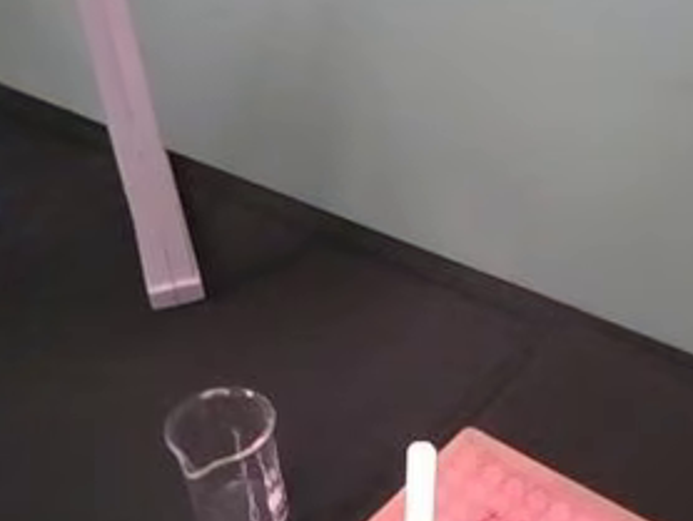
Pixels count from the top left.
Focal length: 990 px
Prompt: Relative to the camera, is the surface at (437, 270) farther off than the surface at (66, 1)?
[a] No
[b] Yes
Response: a

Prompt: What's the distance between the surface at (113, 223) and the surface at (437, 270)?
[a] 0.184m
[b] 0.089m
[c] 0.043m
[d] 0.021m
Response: a

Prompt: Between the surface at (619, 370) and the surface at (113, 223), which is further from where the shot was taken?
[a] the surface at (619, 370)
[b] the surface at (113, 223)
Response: b

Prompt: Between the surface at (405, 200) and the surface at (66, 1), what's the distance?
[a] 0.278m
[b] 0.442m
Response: b

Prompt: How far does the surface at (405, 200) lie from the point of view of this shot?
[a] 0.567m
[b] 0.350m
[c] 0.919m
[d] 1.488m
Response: c

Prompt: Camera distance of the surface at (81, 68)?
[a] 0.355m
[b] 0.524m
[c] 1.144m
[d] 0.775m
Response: c

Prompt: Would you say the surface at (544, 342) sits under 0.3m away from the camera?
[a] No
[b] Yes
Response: a

